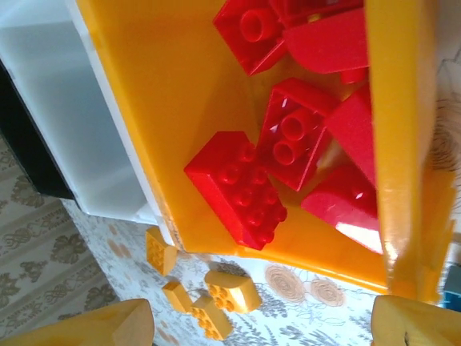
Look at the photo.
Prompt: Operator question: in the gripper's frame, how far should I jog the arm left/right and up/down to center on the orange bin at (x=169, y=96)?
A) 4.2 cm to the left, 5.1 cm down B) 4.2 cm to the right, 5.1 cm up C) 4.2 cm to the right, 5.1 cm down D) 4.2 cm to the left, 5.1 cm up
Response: D) 4.2 cm to the left, 5.1 cm up

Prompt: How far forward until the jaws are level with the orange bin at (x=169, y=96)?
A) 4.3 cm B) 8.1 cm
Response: B) 8.1 cm

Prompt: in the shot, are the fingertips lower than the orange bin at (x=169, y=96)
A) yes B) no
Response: A) yes

